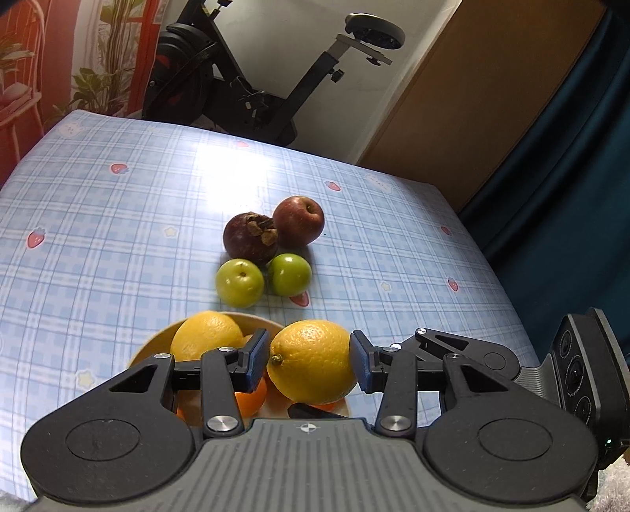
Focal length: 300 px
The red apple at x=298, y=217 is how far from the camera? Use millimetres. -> About 331 millimetres.
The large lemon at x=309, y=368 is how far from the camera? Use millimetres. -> About 143 millimetres.
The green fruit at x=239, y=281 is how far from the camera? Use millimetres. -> About 264 millimetres.
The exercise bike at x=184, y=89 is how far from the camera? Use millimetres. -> About 948 millimetres.
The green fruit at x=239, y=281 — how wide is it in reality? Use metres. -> The green fruit at x=239, y=281: about 0.046 metres.
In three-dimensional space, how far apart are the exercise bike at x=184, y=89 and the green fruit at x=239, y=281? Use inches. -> My estimate is 42.8 inches.
